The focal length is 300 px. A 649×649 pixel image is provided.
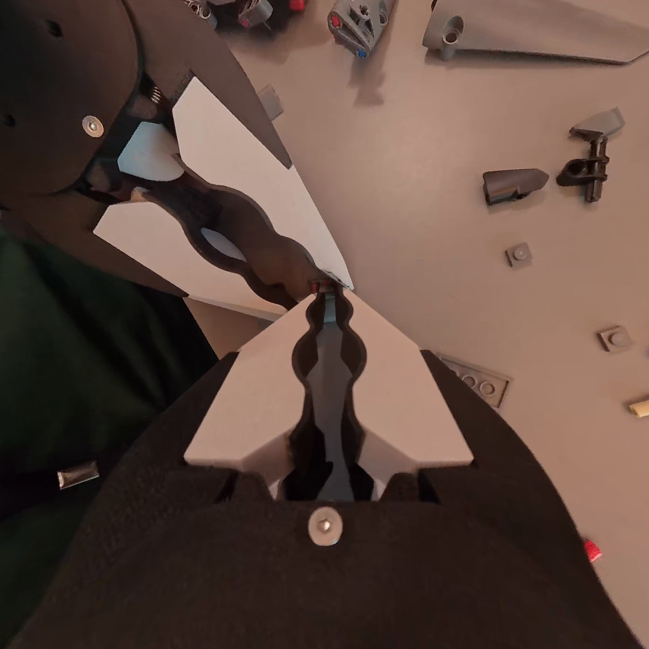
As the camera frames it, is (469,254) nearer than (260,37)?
Yes

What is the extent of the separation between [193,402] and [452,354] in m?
0.113

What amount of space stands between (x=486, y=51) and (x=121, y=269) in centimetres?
18.8

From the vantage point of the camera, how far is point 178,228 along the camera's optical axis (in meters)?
0.118

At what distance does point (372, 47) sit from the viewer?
0.146 m

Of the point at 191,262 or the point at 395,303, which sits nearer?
the point at 191,262

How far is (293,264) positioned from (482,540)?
0.150m

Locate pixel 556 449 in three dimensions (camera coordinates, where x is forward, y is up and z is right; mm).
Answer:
(123, -52, 97)

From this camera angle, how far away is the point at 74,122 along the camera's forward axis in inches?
3.73

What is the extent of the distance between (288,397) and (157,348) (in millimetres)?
166

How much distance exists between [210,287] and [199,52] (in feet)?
0.263

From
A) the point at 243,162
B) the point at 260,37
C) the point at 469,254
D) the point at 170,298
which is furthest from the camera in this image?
the point at 170,298

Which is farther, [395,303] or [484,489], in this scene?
[395,303]

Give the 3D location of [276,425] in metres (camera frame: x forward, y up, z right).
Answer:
(0.071, -0.024, -0.012)

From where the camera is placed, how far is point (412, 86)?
0.481 ft

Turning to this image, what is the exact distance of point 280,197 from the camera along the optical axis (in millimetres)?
118

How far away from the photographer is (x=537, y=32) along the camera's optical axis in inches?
4.73

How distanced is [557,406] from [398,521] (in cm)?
11.2

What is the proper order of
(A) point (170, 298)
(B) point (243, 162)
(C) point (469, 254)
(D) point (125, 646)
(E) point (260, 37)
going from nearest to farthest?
(D) point (125, 646)
(B) point (243, 162)
(C) point (469, 254)
(E) point (260, 37)
(A) point (170, 298)

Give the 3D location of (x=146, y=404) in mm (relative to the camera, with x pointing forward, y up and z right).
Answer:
(184, -49, -110)

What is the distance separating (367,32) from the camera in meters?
0.142

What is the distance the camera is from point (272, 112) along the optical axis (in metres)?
0.175

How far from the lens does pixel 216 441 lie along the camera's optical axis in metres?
0.068
